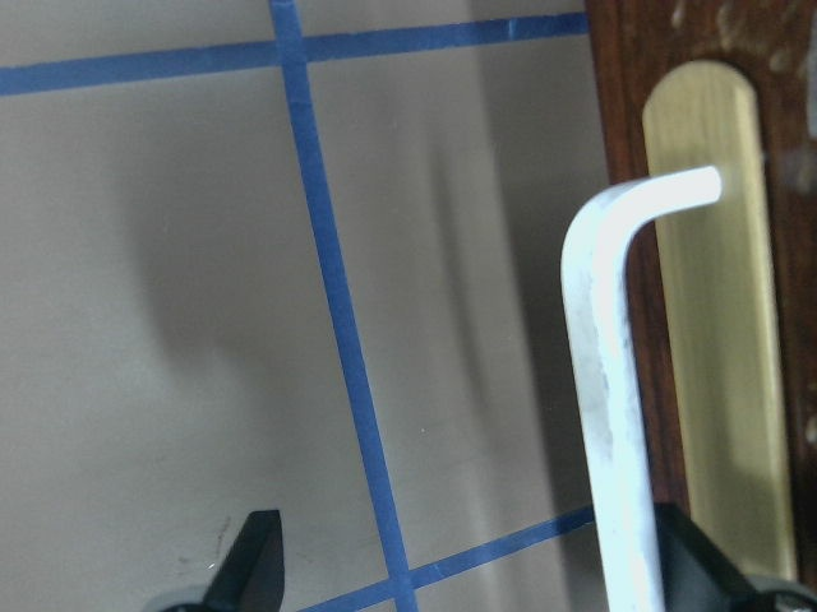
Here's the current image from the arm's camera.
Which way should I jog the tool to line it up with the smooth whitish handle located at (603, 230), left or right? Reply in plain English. To grasp the smooth whitish handle located at (603, 230), the jaws have to slide right.
